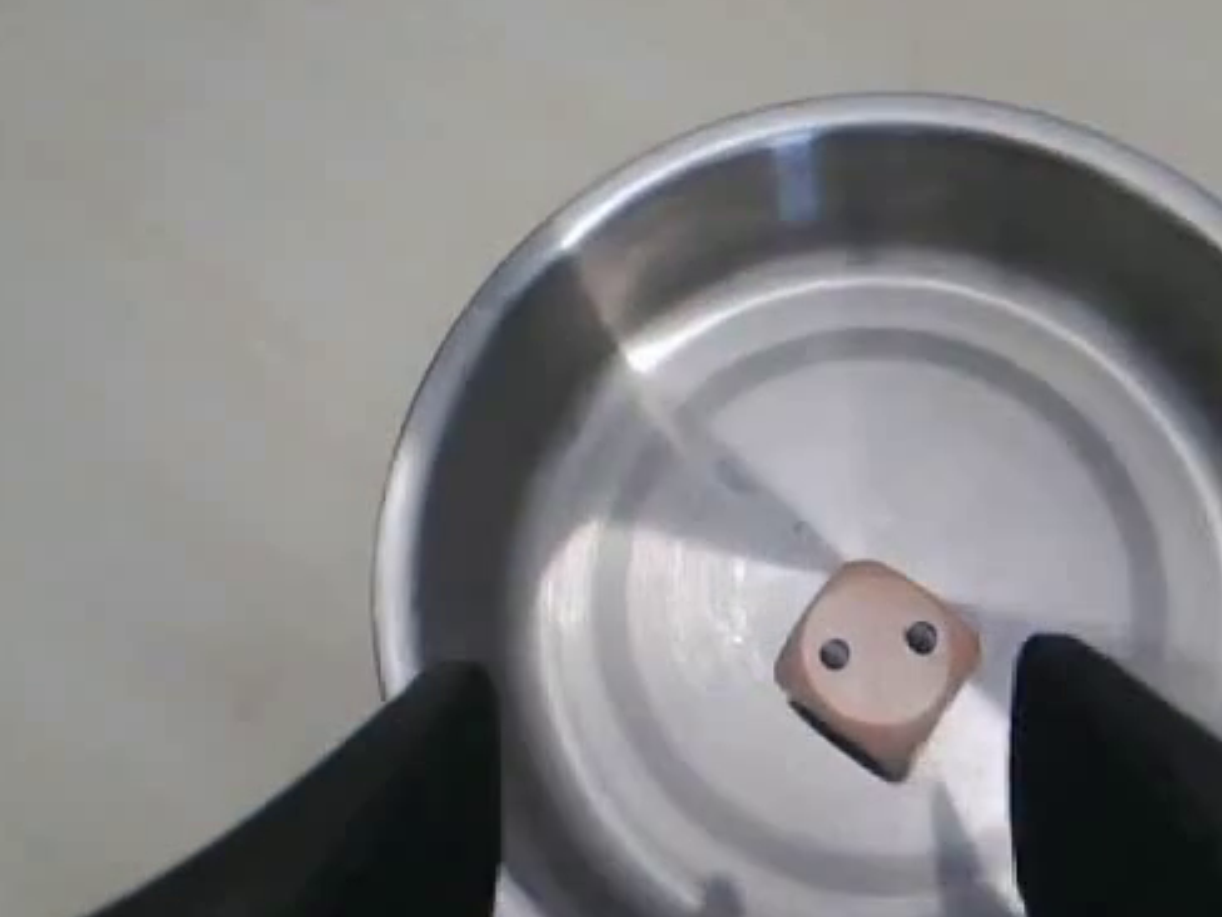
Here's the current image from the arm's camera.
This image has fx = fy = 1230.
Q1. If the left and right halves of the photo were swapped, would the part of the bowl located at (x=947, y=339) end up in the left half?
A1. yes

Q2. Once the photo is flipped left to right, which side of the frame holds the bowl located at (x=947, y=339), left or right?
A2. left

